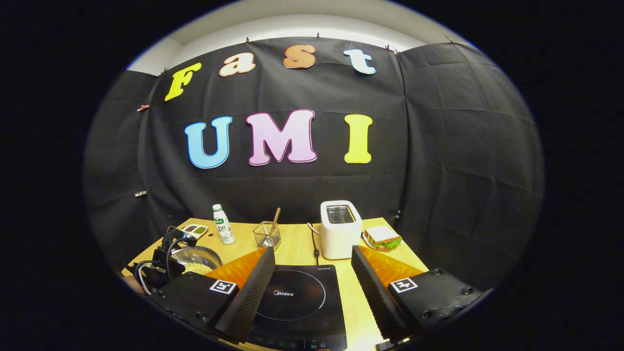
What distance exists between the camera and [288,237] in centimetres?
64.9

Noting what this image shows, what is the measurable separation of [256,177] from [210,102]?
0.63m

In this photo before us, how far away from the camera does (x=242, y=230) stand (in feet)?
2.28

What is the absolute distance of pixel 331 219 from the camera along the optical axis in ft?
1.61

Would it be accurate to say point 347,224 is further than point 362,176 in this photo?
No

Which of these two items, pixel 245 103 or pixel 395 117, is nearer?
pixel 245 103

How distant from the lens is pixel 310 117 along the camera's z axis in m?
0.79

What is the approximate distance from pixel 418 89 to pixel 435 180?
0.70m

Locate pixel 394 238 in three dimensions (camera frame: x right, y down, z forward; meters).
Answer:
(0.290, 0.239, 0.473)

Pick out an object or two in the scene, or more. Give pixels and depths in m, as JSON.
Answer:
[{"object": "cooktop", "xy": [297, 297], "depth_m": 0.269}, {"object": "toaster", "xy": [341, 229], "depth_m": 0.432}, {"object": "sandwich", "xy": [382, 236], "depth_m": 0.500}, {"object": "pot", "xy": [200, 258], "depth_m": 0.386}]

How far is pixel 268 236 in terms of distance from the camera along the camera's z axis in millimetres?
523

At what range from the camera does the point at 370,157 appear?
868 millimetres

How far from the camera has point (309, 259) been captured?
19.20 inches

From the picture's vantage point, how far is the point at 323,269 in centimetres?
37.5

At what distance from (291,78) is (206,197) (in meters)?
0.97

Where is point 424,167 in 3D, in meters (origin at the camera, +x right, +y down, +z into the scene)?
(0.680, -0.082, 0.785)

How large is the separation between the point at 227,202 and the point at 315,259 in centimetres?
66.2

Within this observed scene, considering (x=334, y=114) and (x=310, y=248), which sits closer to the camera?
(x=310, y=248)
